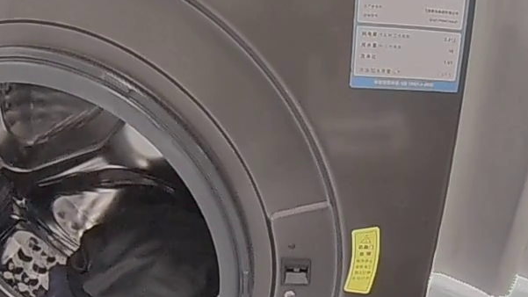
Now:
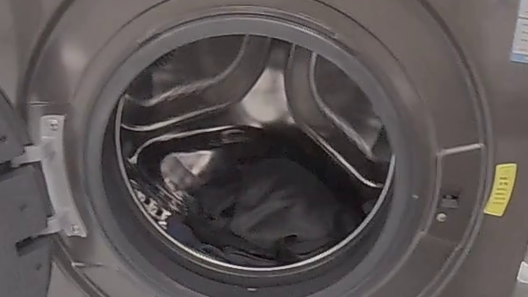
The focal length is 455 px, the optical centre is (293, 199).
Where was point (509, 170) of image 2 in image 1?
[371, 236]
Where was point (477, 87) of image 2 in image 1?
[307, 127]
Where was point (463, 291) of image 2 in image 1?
out of view
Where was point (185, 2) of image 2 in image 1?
out of view
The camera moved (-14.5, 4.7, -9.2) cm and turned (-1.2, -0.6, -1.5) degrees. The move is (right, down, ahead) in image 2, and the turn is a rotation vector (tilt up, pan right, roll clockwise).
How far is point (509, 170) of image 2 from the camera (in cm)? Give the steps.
Same point in image 1: (371, 236)
Lens distortion: too large to triangulate
Estimated depth ≈ 40.0 cm
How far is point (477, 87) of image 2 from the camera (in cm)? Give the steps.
Same point in image 1: (307, 127)
Lens distortion: too large to triangulate
Estimated depth ≈ 36.8 cm
